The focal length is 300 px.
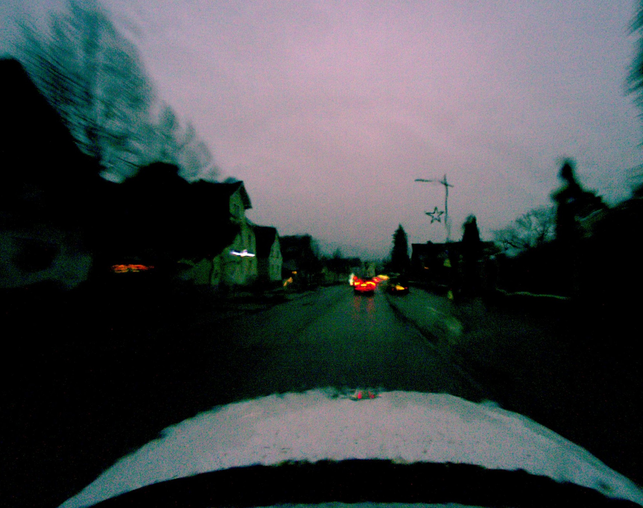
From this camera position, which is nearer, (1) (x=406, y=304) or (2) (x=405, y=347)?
(2) (x=405, y=347)

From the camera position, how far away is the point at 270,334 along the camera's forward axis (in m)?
8.41

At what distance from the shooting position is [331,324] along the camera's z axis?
9.88 meters

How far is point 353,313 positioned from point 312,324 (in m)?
3.64

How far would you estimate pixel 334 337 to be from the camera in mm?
7727

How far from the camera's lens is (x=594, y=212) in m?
10.1

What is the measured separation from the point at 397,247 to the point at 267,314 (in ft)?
159

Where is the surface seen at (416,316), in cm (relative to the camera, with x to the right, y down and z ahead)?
(359, 234, 1117)

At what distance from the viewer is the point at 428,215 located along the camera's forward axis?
69.9ft

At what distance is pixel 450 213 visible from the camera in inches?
823

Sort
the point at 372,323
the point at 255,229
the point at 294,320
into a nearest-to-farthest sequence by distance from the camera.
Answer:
the point at 372,323, the point at 294,320, the point at 255,229

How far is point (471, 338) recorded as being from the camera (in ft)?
22.0

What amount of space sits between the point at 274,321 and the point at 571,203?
36.5 ft

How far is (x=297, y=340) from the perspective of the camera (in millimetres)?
7525

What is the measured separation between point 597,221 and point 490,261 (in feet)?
16.0

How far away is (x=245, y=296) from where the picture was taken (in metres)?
25.1

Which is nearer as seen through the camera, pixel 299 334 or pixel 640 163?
pixel 640 163

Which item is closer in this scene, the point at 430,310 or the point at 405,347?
the point at 405,347

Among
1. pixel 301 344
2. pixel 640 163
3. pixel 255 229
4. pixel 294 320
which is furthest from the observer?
pixel 255 229

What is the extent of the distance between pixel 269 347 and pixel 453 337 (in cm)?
433

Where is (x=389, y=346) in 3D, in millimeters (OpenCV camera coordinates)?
(1512, 2051, 6577)

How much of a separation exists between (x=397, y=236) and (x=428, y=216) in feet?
127

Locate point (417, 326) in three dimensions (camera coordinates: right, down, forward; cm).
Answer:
(294, 221, 902)
